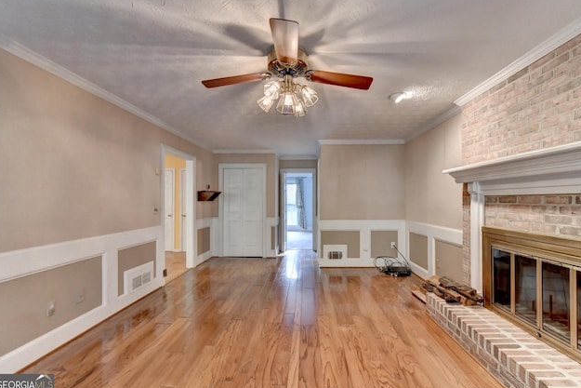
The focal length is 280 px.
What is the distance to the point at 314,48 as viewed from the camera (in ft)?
6.55

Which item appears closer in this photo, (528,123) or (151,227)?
(528,123)

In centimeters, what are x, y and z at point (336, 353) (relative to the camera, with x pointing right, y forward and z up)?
(37, 222, -127)

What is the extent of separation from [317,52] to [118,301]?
318 cm

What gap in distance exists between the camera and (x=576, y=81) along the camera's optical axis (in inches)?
70.4

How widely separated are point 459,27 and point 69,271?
3521 millimetres

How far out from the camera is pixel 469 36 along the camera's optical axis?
1860mm

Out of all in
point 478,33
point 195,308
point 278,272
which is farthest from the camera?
point 278,272

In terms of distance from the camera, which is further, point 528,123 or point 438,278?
point 438,278

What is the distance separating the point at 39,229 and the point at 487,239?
3833 millimetres

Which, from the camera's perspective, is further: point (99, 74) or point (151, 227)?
point (151, 227)

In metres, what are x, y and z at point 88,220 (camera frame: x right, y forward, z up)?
(-1.92, 2.66, -0.25)

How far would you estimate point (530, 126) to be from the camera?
2157mm

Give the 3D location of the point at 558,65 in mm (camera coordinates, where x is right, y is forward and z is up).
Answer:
(1858, 1915, 889)

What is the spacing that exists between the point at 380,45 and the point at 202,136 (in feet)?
11.4

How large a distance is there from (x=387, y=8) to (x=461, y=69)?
1157mm

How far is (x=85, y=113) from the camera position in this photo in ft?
8.65

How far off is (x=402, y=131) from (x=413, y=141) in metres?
0.40

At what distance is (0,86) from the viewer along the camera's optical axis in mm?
1921

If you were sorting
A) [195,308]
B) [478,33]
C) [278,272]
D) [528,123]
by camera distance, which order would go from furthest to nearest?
[278,272], [195,308], [528,123], [478,33]

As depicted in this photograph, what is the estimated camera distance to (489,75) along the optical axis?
244 cm

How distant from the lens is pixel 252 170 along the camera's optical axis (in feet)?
19.8

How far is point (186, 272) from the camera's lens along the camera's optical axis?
15.7 feet
